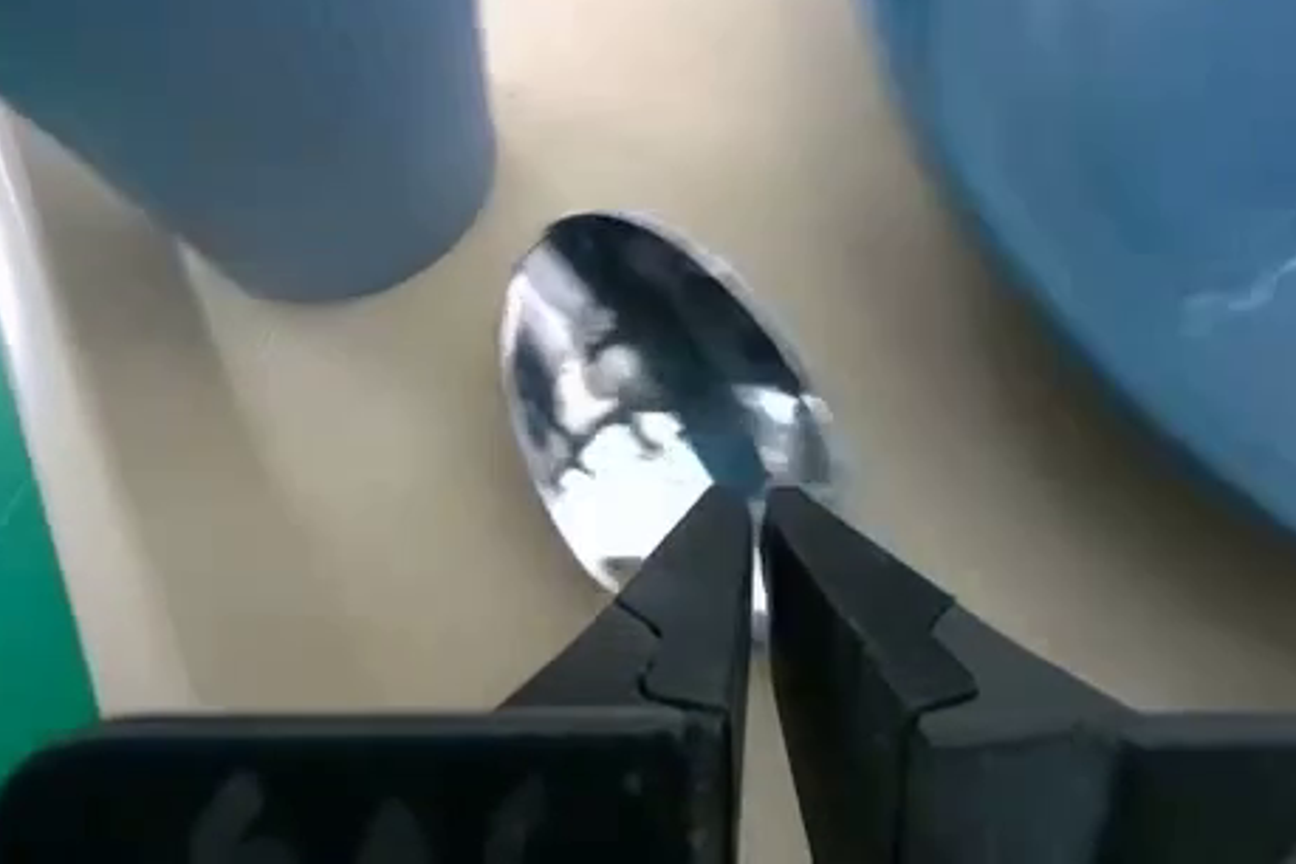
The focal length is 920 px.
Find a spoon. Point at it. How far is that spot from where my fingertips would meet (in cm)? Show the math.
Where the fingertips would meet: pixel (756, 525), depth: about 11.0 cm
Spoon: pixel (667, 408), depth: about 13.1 cm
Forward = object depth - fingertip depth = 13.1 - 11.0 = 2.1 cm
Right of the fingertips: about -1.1 cm
Down from the fingertips: about -1.3 cm
Straight-line distance = sqrt(forward^2 + right^2 + down^2) = sqrt(2.1^2 + (-1.1)^2 + (-1.3)^2) = 2.7 cm
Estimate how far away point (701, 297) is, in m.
0.136
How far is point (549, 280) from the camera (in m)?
0.137
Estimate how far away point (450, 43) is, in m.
0.122
